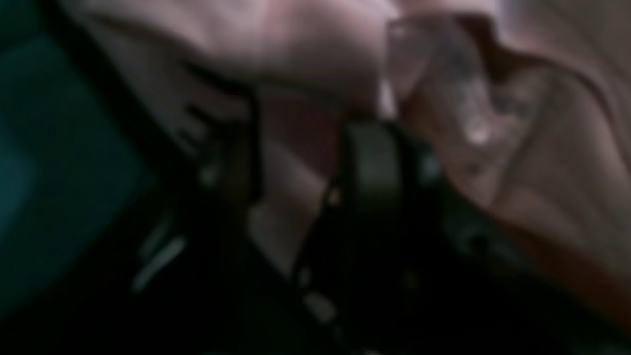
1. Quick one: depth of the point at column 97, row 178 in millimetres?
154mm.
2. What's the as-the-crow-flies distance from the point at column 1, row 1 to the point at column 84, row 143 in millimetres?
45mm.
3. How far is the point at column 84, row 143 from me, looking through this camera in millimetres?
154mm.
